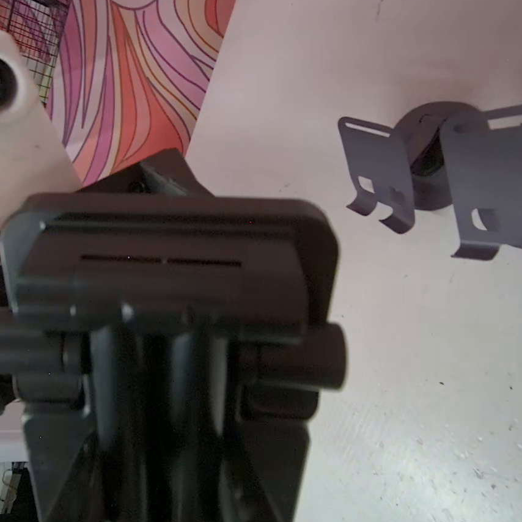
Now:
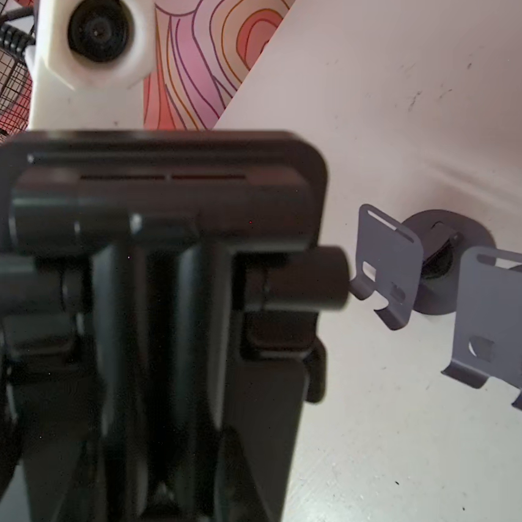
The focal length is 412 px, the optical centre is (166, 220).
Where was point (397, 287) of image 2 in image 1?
[395, 191]
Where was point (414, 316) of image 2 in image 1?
[418, 215]
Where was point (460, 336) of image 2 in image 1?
[462, 215]
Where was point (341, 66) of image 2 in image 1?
[305, 2]
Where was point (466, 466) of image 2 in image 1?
[504, 344]
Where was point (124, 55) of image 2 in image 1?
moved
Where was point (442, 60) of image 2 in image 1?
out of view
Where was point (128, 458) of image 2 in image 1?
on the gripper
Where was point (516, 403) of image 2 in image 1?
out of view
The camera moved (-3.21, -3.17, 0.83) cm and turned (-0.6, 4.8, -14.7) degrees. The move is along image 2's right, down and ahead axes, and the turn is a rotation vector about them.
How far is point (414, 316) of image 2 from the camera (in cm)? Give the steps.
Match in image 1: (418, 215)
Lens distortion: small, but non-square pixels can throw off triangulation
Depth ≈ 34.3 cm
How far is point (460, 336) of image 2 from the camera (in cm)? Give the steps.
Match in image 1: (462, 215)
Lens distortion: small, but non-square pixels can throw off triangulation
Depth ≈ 27.4 cm
